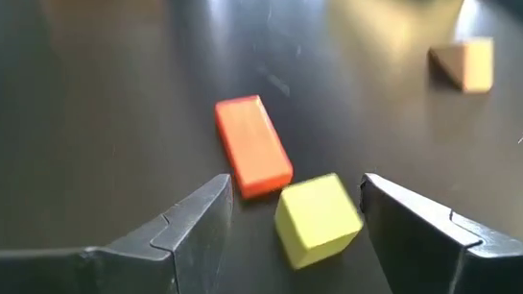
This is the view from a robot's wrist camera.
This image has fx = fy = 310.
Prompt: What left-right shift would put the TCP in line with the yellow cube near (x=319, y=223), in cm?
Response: Right 1.1 centimeters.

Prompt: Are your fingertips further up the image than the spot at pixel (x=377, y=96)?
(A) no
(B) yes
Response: A

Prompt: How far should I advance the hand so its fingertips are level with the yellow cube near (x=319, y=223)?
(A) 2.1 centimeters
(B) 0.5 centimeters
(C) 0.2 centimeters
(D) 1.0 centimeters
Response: A

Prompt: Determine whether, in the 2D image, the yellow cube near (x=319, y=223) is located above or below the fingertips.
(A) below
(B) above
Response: A

